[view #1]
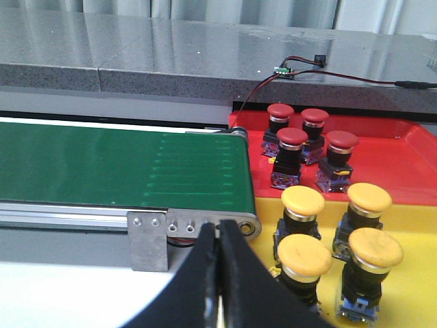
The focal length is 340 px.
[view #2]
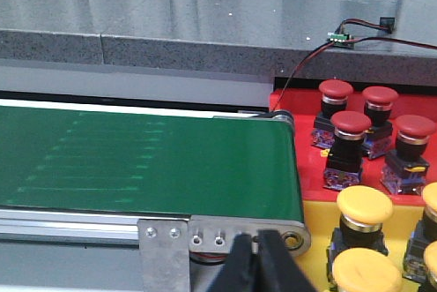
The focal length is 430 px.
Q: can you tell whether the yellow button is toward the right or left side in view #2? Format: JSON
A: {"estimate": "right"}
